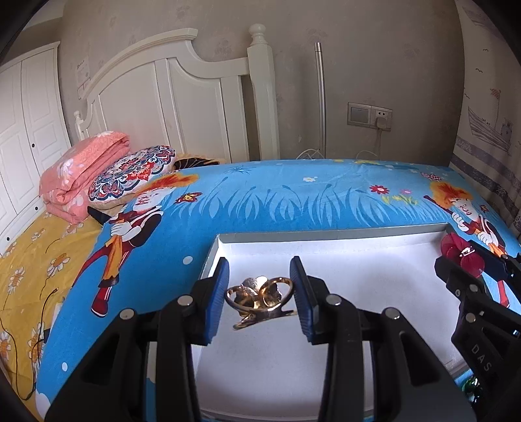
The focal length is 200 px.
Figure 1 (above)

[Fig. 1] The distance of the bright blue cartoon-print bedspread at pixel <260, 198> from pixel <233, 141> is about 0.538 m.
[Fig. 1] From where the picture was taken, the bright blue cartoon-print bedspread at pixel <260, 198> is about 0.309 m away.
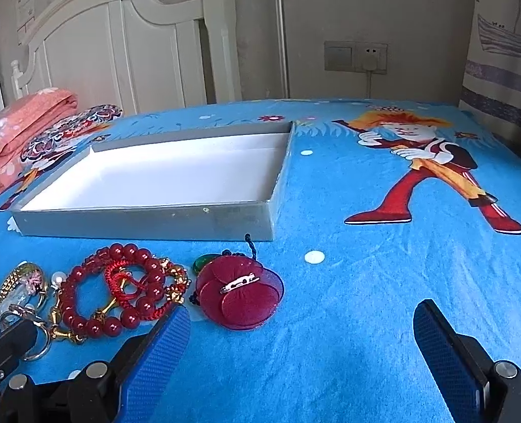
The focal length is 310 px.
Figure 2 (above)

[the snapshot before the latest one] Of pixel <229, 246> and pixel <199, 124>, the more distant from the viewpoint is pixel <199, 124>.
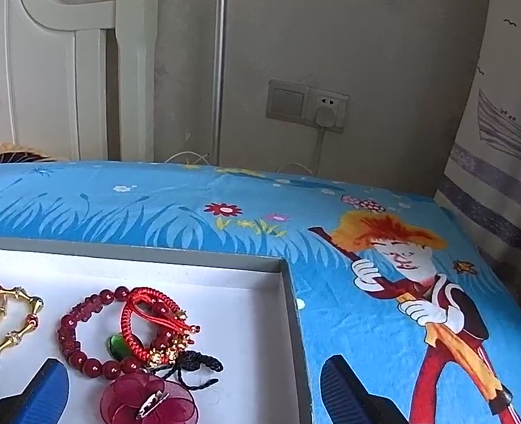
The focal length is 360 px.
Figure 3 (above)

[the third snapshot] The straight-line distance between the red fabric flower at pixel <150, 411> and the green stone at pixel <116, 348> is 0.059 m.
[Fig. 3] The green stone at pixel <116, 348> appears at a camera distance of 0.190 m.
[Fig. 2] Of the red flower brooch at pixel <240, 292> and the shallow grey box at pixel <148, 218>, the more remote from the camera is the shallow grey box.
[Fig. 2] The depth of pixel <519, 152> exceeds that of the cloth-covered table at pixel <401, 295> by 0.232 m.
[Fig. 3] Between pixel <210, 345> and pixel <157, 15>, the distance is 0.764 m.
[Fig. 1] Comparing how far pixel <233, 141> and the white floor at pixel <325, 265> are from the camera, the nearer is the white floor at pixel <325, 265>.
